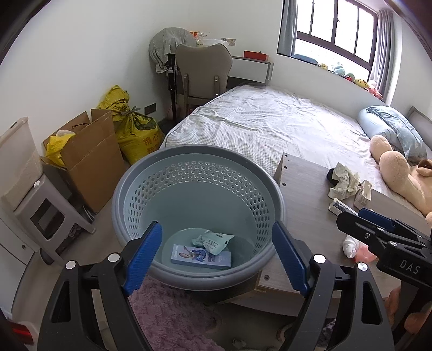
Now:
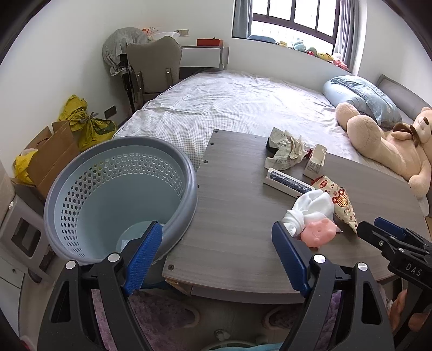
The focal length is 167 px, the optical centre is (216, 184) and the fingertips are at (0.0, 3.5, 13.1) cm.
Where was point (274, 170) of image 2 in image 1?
[337, 200]
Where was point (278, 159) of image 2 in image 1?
[340, 191]
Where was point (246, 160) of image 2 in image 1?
[313, 187]
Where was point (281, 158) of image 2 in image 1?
[342, 190]
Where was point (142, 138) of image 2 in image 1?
[221, 150]
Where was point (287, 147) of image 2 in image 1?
[347, 181]
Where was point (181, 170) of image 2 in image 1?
[266, 189]
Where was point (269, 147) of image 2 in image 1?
[330, 178]
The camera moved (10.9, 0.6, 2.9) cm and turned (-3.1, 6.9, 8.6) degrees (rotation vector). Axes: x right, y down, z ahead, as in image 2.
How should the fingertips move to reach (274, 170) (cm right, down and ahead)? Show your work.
In image 1: (337, 200)
Lens distortion: too large to triangulate
Depth ≈ 25.9 cm
Right of the camera ≈ 9.3 cm
Down from the camera ≈ -2.3 cm
Offset = (right, down, depth) − fingertips = (9.3, -2.3, 25.9) − (0.0, 3.5, 13.1) = (9.3, -5.8, 12.8) cm
Between the fingers? no
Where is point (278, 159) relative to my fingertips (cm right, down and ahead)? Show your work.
In image 1: (340, 191)
Lens distortion: too large to triangulate
Depth ≈ 26.9 cm
Right of the camera ≈ 10.5 cm
Down from the camera ≈ -4.2 cm
Offset = (right, down, depth) − fingertips = (10.5, -4.2, 26.9) − (0.0, 3.5, 13.1) = (10.5, -7.7, 13.8) cm
Between the fingers? no
